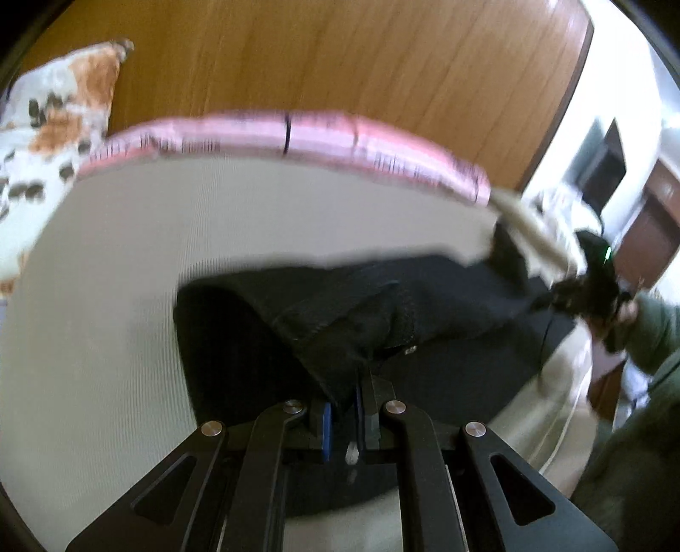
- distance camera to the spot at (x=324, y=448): 6.3 centimetres.
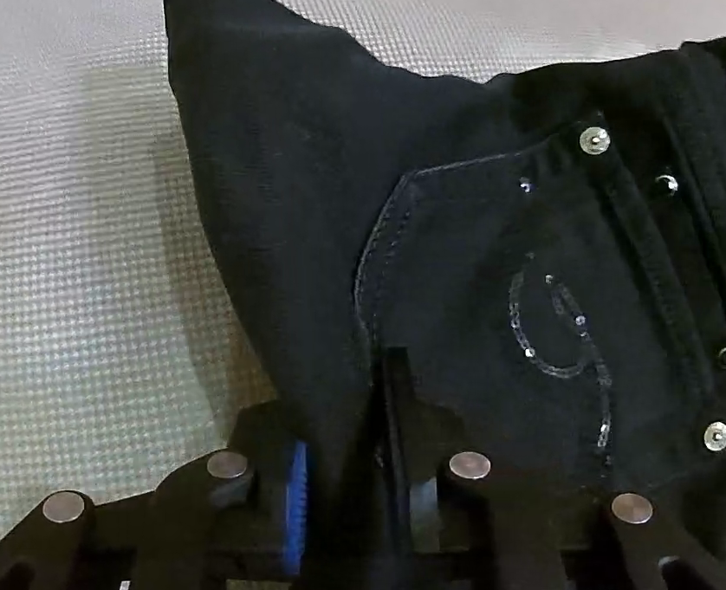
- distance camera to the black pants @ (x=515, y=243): 14.6 centimetres.
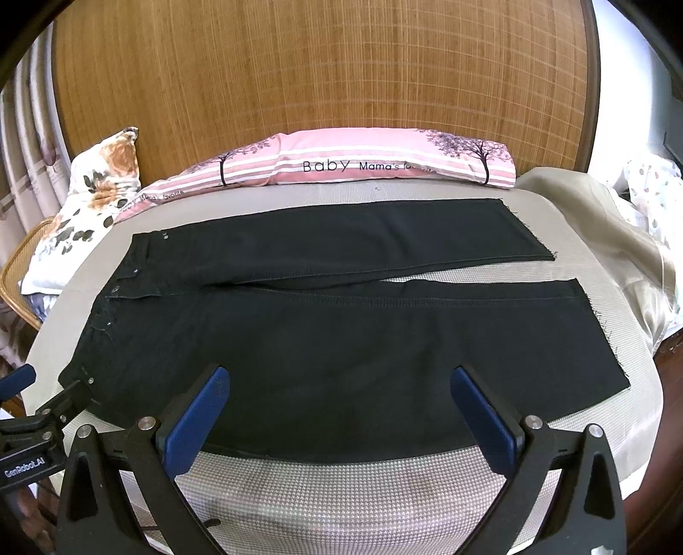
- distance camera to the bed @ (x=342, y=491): 16.0 centimetres.
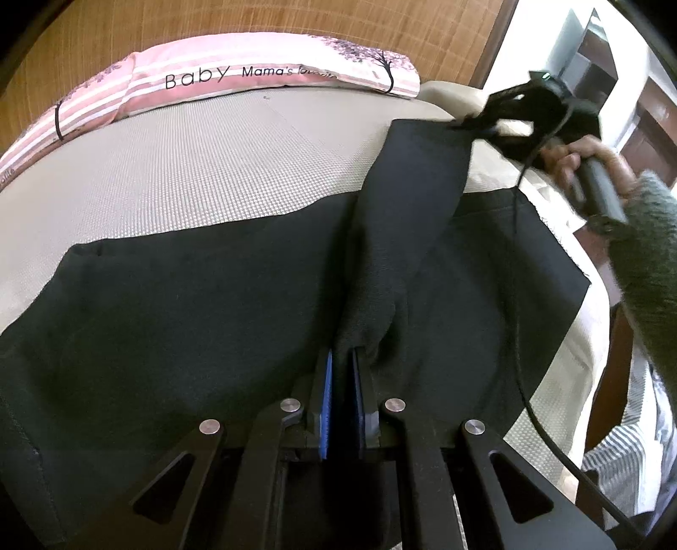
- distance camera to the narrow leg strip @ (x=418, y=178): 21.1 centimetres.
